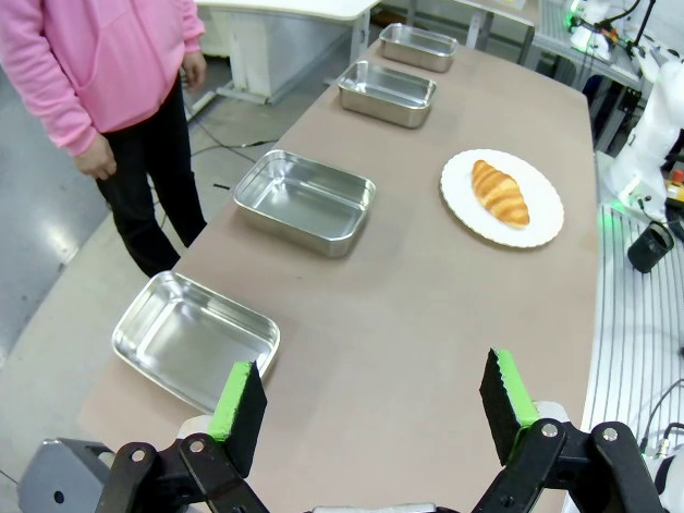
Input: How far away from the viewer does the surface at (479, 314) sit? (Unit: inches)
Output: about 20.1 in
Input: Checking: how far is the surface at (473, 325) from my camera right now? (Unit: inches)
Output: about 19.7 in
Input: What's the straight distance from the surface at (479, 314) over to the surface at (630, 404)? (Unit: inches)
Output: about 16.5 in
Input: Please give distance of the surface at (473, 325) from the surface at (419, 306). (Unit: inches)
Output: about 3.0 in
